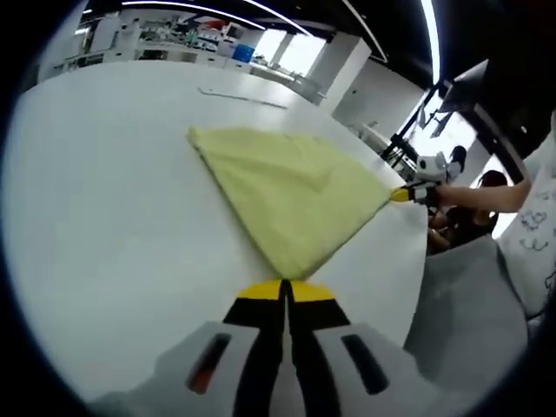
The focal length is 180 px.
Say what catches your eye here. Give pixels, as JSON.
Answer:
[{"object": "white table", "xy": [104, 200]}]

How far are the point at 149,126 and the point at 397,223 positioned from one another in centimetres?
46.4

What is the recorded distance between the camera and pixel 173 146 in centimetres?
18.5

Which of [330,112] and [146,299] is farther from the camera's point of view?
[330,112]

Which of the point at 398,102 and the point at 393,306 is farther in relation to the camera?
the point at 398,102

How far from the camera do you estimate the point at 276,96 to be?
0.619 meters

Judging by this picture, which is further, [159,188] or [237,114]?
[237,114]

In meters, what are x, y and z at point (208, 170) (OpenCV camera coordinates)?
(-0.082, -0.036, 0.185)

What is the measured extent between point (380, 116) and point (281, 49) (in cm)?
392.8

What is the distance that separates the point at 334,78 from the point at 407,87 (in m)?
2.036

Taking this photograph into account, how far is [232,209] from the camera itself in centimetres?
16.4

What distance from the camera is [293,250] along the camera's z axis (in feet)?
0.527

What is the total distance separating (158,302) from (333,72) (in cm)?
466.3

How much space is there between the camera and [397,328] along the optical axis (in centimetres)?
14.1

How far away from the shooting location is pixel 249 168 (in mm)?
210

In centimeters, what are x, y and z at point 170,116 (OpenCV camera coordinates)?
(-18.0, -13.7, 22.4)

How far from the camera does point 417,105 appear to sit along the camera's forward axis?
3203 mm

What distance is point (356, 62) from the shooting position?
10.379 ft
